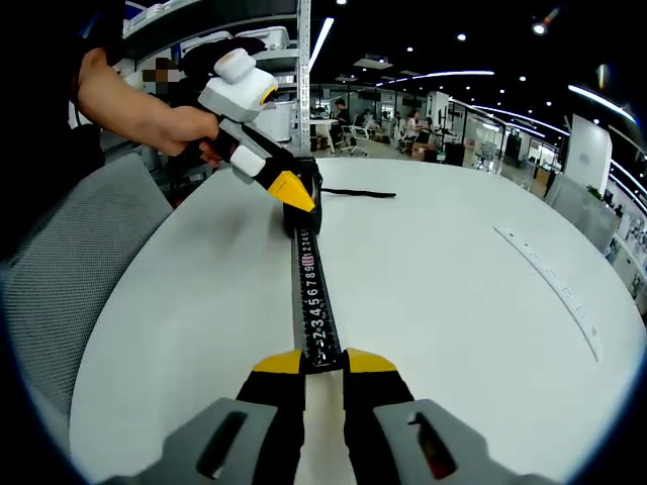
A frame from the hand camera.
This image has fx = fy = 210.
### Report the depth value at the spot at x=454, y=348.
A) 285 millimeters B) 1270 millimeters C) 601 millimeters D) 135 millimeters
D

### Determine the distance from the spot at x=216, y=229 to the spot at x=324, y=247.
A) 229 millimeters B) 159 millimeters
B

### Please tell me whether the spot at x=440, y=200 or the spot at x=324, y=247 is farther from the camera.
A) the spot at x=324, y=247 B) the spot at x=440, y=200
B

